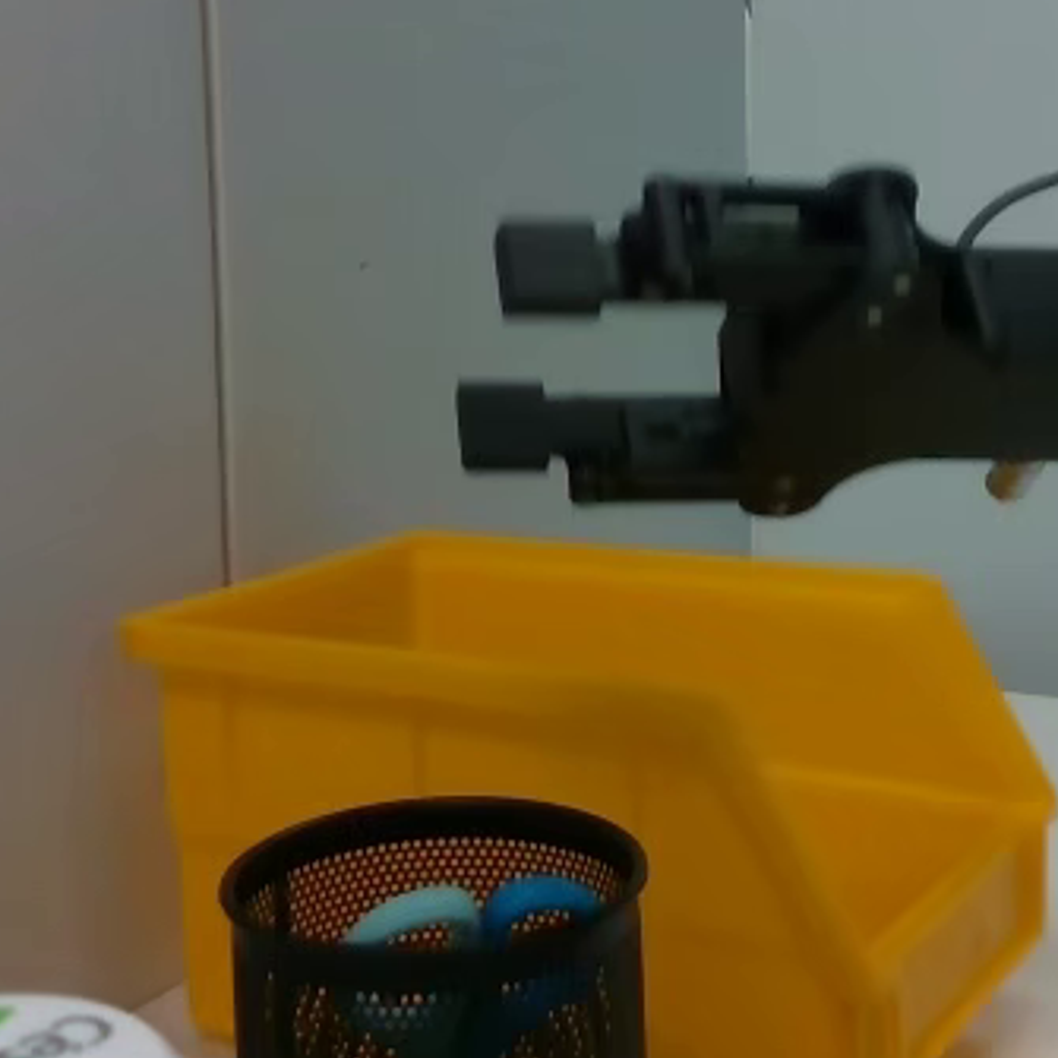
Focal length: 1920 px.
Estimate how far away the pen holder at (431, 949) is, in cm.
35.2
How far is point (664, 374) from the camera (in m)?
0.856
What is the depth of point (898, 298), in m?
0.370
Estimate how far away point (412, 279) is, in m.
0.672
